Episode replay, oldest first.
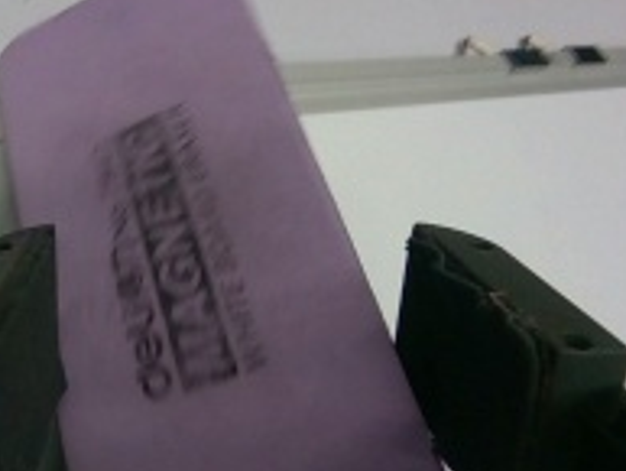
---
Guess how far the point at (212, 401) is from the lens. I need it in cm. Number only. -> 8.9
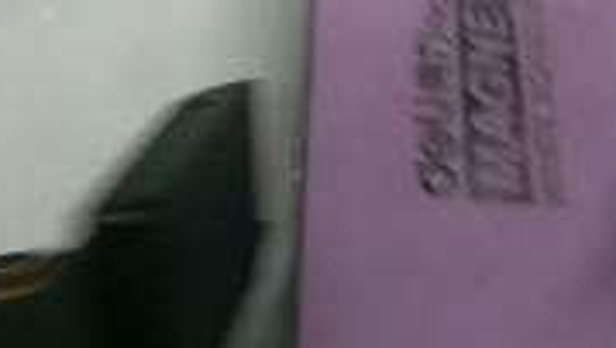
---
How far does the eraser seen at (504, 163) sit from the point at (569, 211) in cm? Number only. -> 0.9
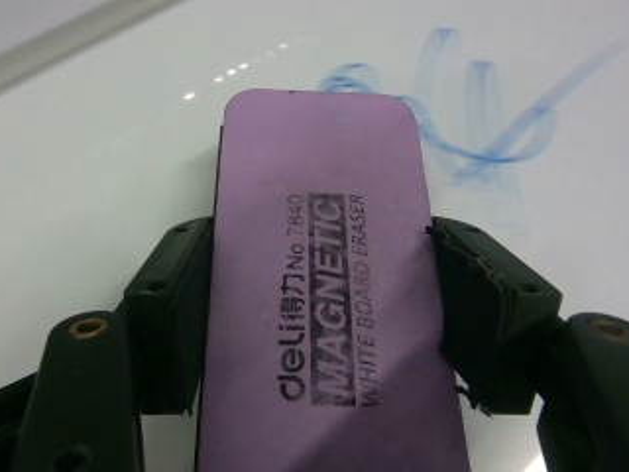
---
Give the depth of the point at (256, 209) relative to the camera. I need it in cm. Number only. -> 8.8
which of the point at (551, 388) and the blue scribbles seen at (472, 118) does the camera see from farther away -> blue scribbles seen at (472, 118)
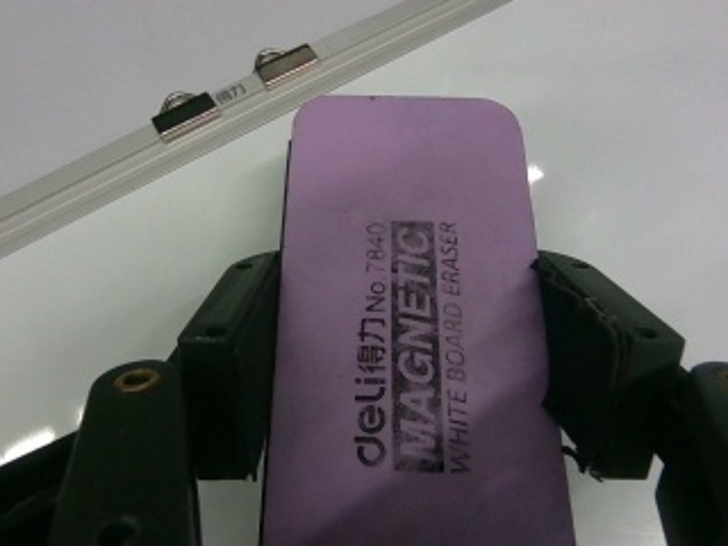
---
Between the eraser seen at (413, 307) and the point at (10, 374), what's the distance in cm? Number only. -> 10.3
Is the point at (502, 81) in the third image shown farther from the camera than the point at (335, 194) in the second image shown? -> yes
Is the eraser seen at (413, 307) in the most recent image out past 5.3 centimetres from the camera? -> yes
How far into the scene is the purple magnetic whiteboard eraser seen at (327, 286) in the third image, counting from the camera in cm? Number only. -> 8.3
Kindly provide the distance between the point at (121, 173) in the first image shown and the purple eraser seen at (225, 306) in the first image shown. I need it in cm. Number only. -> 2.5
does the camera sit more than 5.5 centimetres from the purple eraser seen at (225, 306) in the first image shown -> yes
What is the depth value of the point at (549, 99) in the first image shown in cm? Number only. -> 25.7
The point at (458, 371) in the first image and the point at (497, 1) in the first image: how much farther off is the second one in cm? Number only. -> 21.3
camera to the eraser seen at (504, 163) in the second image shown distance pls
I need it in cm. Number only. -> 8.5
